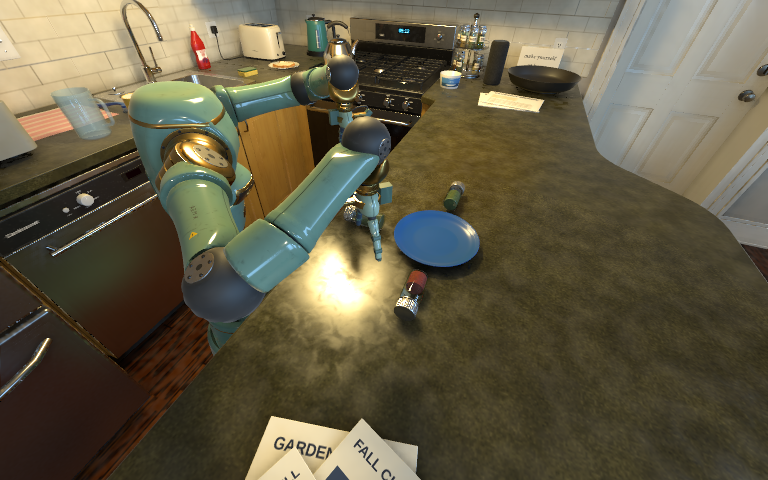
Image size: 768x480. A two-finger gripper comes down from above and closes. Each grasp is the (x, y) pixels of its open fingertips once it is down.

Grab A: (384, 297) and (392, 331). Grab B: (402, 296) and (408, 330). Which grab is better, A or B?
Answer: B

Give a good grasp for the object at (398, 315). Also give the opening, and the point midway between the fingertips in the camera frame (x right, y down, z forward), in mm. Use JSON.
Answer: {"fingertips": [[390, 321], [421, 304]], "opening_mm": 69, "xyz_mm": [41, 134, 562]}

